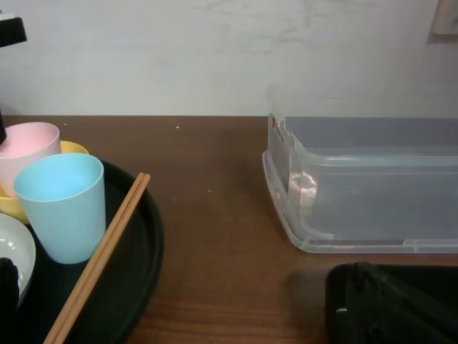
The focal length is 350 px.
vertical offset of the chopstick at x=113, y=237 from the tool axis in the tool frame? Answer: down: 13.8 centimetres
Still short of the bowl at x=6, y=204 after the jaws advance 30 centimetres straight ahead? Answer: no
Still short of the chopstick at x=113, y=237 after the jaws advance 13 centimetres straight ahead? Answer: yes
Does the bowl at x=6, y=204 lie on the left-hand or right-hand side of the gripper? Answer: left
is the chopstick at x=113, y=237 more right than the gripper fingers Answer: no
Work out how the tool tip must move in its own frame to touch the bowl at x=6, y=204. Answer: left: 17.8 centimetres, then down: 12.5 centimetres, then forward: 22.4 centimetres
